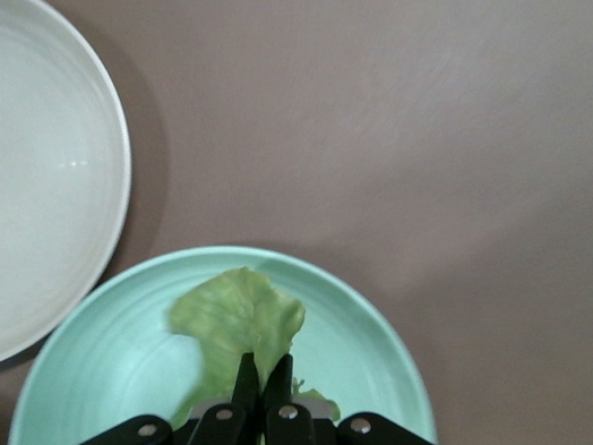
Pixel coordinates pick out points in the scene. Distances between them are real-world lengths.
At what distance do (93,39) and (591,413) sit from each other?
335mm

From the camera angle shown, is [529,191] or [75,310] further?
[529,191]

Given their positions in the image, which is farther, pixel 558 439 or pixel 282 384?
pixel 558 439

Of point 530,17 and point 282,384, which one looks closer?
point 282,384

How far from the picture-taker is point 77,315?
0.203 metres

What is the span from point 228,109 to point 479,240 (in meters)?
0.152

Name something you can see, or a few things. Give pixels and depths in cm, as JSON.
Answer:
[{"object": "light green lettuce leaf", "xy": [237, 323], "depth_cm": 18.1}, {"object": "mint plate", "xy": [374, 361], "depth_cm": 21.6}]

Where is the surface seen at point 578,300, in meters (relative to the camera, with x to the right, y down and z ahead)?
(0.151, 0.042, 0.233)

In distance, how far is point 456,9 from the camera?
235 millimetres

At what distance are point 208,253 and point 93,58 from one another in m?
0.110

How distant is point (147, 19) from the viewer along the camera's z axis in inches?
9.27

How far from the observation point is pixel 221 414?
0.117 m

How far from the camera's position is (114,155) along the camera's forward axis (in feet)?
0.726

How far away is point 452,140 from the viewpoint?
23.4 cm

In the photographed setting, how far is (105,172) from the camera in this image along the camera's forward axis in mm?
226

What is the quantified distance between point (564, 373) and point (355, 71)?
0.195 metres

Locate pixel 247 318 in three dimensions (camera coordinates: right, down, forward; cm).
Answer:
(-2.0, 3.9, 17.9)

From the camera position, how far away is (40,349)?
23.0 centimetres
